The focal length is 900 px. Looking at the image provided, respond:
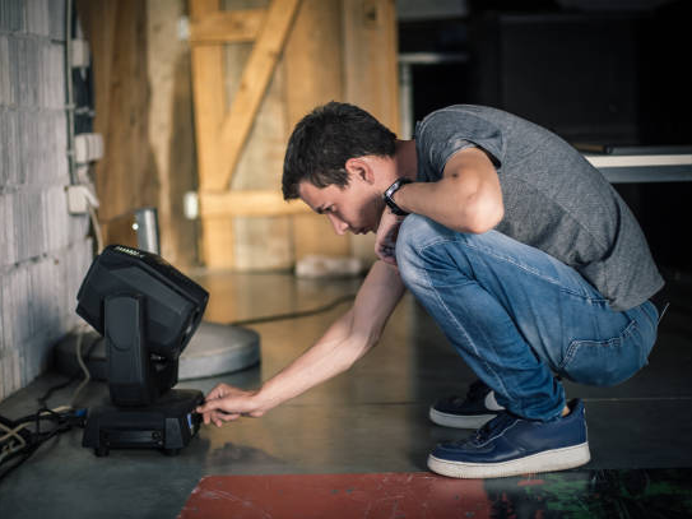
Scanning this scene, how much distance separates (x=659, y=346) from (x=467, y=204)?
5.61 ft

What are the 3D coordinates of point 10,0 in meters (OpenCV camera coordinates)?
(-0.97, -0.75, 2.61)

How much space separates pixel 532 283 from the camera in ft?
5.75

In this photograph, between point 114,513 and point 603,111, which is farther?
point 603,111

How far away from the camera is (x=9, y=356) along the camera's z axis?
2548mm

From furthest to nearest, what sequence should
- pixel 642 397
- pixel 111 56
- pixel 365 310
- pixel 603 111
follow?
pixel 603 111 > pixel 111 56 > pixel 642 397 > pixel 365 310

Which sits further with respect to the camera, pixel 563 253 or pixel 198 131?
pixel 198 131

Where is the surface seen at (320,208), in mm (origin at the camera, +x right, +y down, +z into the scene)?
(-52, -104, 1847)

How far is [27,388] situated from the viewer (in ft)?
8.67

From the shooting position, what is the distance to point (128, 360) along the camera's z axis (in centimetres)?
193

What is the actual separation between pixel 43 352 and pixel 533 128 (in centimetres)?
178

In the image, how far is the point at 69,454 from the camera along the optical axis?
6.72 feet

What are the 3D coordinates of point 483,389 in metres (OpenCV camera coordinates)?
(0.34, 0.32, 2.24)

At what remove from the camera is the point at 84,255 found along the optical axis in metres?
3.23

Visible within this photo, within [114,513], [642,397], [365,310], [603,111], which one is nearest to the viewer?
[114,513]

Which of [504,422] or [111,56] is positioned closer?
[504,422]

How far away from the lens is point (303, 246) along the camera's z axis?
193 inches

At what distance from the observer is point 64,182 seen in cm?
303

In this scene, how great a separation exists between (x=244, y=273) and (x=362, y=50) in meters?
1.34

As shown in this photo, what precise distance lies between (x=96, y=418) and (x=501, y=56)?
3432 mm

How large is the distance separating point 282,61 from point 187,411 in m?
3.08

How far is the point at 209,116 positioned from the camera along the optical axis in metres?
4.82

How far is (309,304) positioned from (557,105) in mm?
1855
